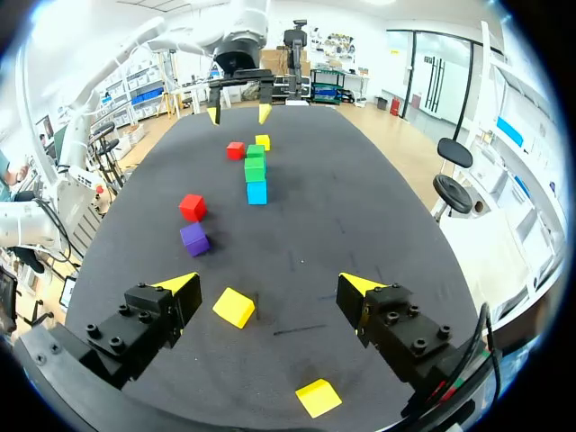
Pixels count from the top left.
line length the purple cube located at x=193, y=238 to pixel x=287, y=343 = 166 mm.
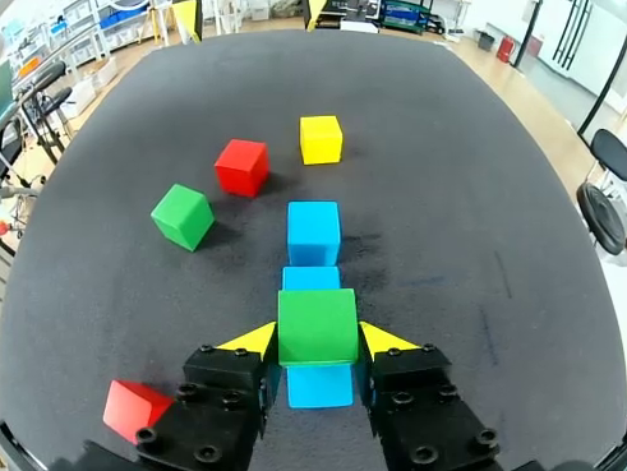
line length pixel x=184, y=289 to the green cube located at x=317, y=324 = 111 mm.
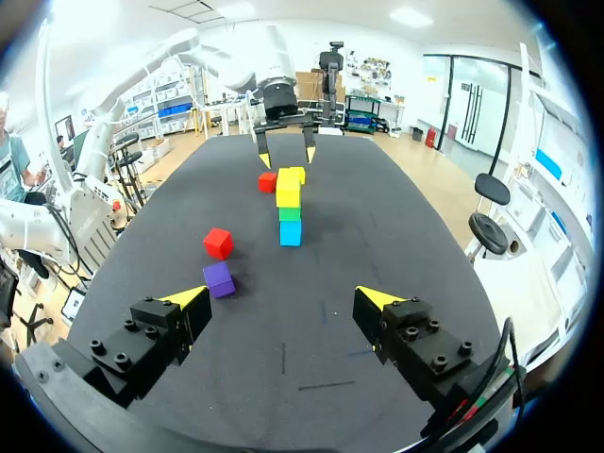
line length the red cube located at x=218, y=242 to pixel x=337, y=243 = 175 mm.
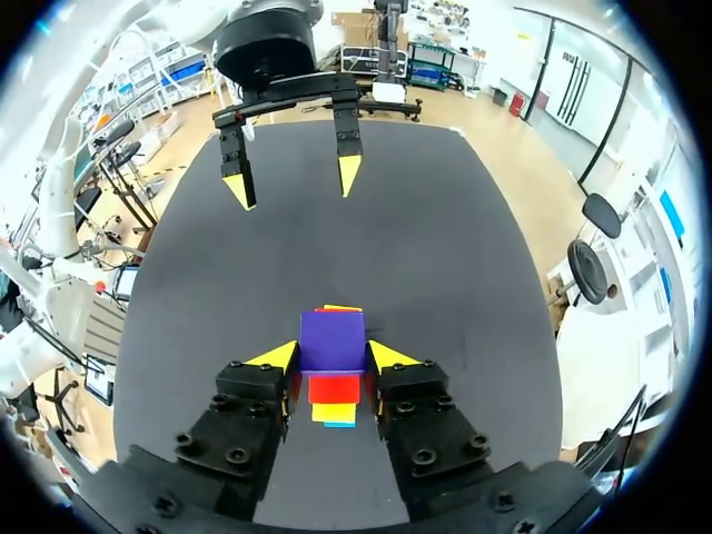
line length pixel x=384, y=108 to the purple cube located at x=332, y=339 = 2384 mm.
